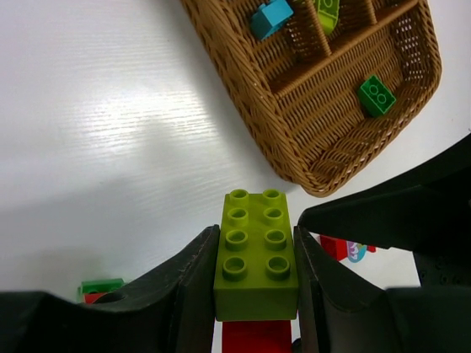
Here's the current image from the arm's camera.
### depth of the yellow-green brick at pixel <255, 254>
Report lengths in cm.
13.1cm

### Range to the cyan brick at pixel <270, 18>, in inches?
12.6in

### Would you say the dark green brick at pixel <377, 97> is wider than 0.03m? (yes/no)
yes

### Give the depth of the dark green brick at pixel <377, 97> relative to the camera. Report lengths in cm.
43.7cm

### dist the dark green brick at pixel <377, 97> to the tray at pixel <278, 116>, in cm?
18.7cm

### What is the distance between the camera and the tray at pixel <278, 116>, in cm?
31.8cm

